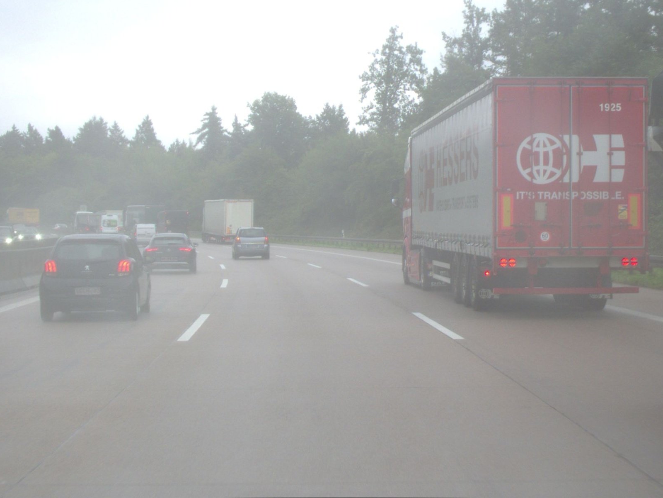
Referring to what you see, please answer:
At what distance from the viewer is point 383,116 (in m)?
22.3

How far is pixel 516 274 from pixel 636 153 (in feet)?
8.70

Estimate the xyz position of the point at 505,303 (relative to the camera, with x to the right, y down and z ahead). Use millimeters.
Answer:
(2747, 853, 22426)

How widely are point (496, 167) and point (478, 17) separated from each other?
2353 mm

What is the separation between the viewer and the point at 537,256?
880 inches

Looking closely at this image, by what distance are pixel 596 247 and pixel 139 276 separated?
7.16 metres

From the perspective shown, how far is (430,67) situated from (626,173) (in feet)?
11.5

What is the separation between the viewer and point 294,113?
22410 mm

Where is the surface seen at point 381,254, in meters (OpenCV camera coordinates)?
(0.79, 0.08, 22.53)

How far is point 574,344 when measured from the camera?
61.8ft

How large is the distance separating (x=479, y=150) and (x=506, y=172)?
57 cm

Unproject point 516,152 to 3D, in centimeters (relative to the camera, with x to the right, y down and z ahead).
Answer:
(289, -149, 2213)

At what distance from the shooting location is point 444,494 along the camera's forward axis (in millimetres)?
8148

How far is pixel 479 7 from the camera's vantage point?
22.2 metres

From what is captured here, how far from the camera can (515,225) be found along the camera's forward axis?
2219 centimetres

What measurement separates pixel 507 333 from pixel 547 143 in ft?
9.89

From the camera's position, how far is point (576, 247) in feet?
73.2

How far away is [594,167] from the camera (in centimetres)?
2221
